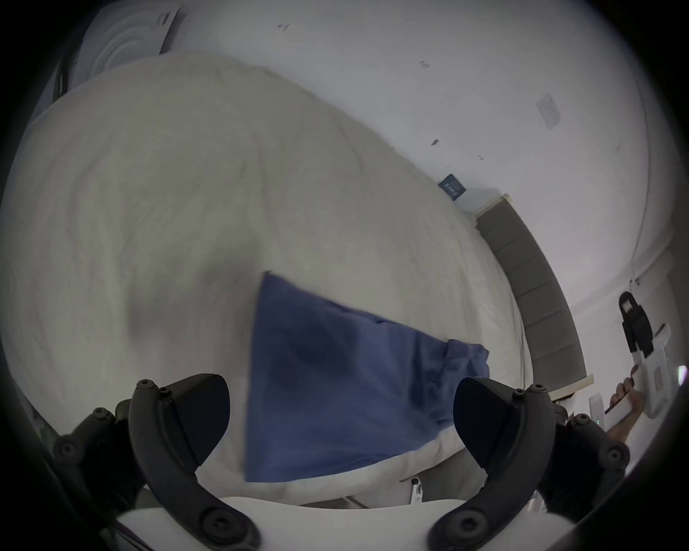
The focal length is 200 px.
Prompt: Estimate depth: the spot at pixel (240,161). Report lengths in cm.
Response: roughly 22.7 centimetres

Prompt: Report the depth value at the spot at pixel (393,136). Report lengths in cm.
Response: roughly 87.7 centimetres

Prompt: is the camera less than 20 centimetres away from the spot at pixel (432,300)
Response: no

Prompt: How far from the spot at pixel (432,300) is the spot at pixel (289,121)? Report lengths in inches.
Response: roughly 19.1 inches

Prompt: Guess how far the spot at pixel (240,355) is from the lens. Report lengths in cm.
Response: roughly 14.1 centimetres

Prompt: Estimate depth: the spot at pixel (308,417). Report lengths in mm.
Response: roughly 147 millimetres

